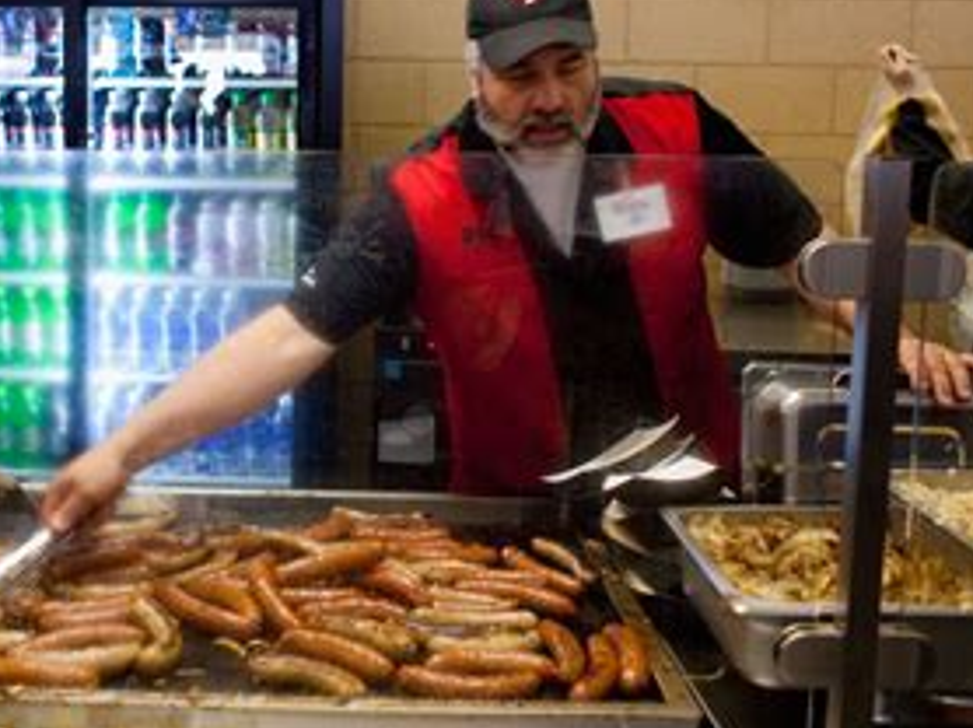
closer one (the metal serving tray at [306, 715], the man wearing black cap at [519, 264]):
the metal serving tray
